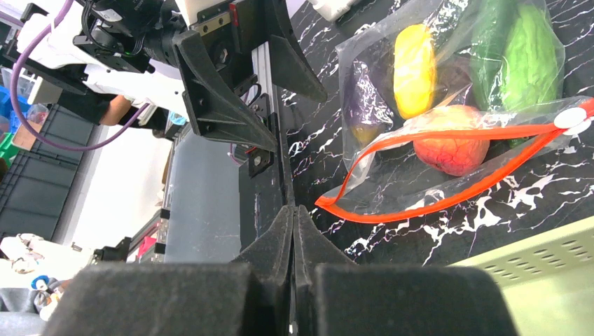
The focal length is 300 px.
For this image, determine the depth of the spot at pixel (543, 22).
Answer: ~25.4 centimetres
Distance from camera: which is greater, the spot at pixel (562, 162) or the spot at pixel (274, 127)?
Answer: the spot at pixel (274, 127)
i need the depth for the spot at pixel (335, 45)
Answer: ~54.3 centimetres
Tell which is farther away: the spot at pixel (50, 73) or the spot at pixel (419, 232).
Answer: the spot at pixel (50, 73)
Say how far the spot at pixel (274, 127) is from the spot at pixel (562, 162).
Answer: ~45.0 centimetres
